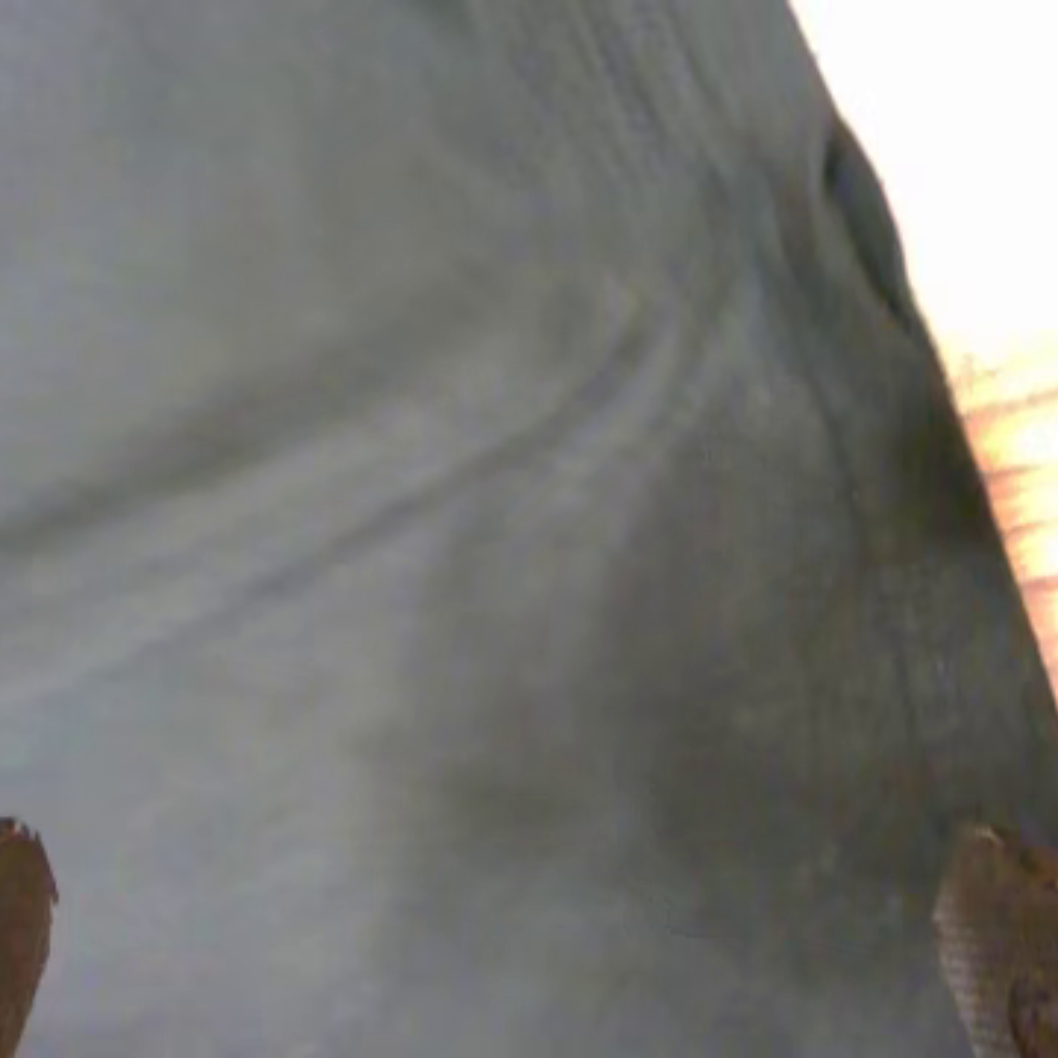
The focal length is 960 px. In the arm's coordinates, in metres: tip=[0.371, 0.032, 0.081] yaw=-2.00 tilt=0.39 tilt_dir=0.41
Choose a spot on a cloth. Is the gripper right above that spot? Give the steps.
Cloth: at (271, 480)
Going straight down, the gripper lands at: (637, 630)
Error right in the picture ≈ -0.077 m
Error up in the picture ≈ 0.025 m
Picture right, in the arm's axes = (cos(yaw), sin(yaw)) = (cos(-2.00), sin(-2.00)) = (-0.416, -0.909)
Picture up, in the arm's axes = (-sin(yaw), cos(yaw)) = (0.909, -0.416)
Move = error right · picture right + error up · picture up = -0.077 · (-0.416, -0.909) + 0.025 · (0.909, -0.416) = (0.055, 0.060) m
Target = tip + move = (0.371, 0.032) + (0.055, 0.060) = (0.426, 0.092) m
Length of the move = √(0.055² + 0.060²) = 0.081 m
Lined up (within 0.02 m)? 0.081 ≥ 0.02, so no
